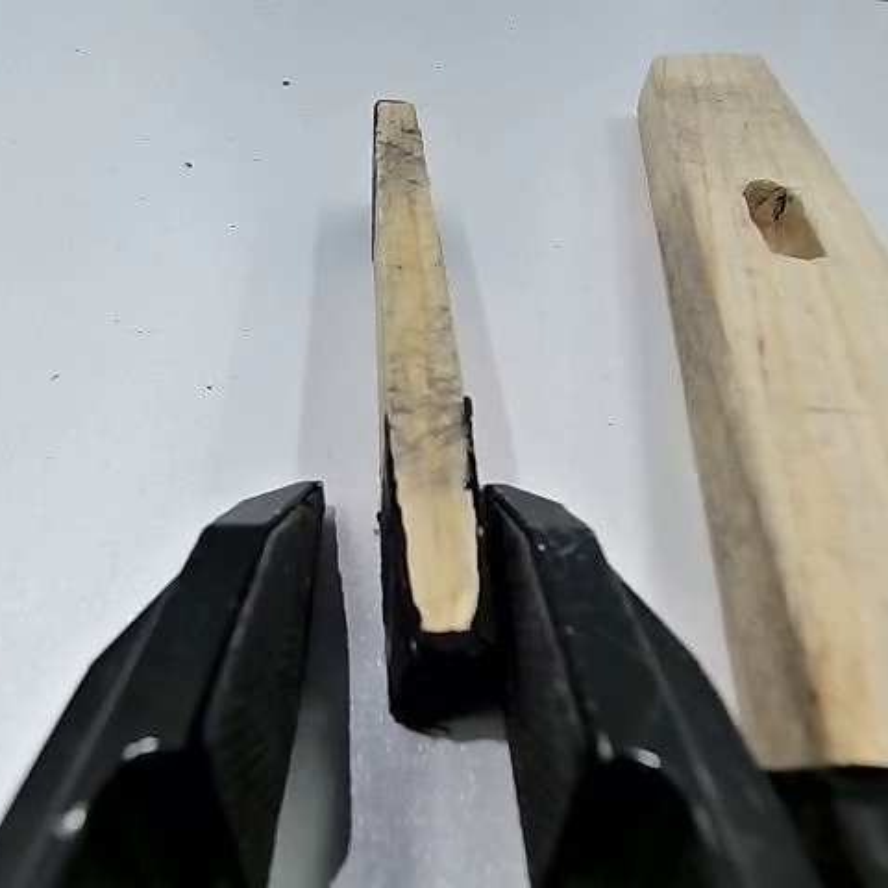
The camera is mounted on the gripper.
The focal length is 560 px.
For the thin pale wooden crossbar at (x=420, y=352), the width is 14 mm.
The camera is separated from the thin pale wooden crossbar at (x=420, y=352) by 95 mm.
